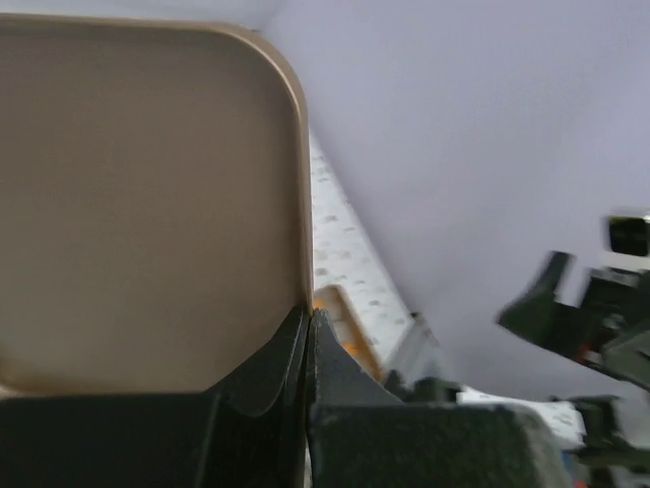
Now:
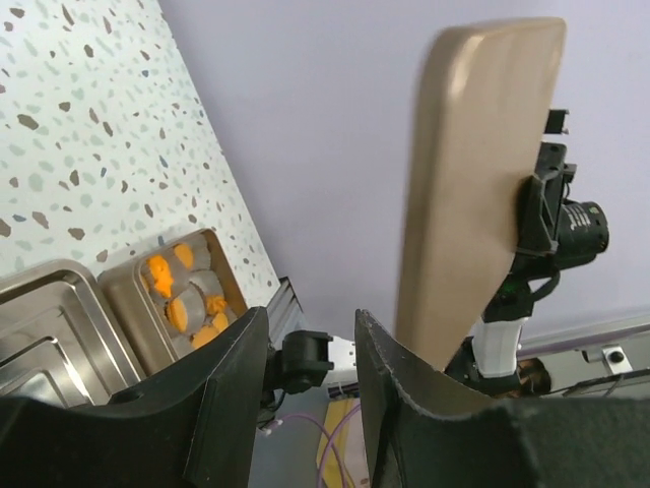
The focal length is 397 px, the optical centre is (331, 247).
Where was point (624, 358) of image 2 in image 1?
out of view
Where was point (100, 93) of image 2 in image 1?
hidden
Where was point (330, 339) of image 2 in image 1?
[459, 389]
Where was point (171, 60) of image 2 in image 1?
hidden
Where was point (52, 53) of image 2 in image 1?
hidden
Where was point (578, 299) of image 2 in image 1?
out of view
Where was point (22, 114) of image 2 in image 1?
hidden
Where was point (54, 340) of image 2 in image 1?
hidden
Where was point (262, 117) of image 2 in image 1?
[379, 164]
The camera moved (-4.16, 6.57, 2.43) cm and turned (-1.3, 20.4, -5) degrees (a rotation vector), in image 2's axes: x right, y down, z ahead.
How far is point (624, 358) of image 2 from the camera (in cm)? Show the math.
In image 1: out of view, so can't triangulate
Estimated depth ≈ 74.3 cm
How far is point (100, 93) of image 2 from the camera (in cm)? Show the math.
In image 1: hidden, so can't triangulate
Estimated depth ≈ 53.4 cm
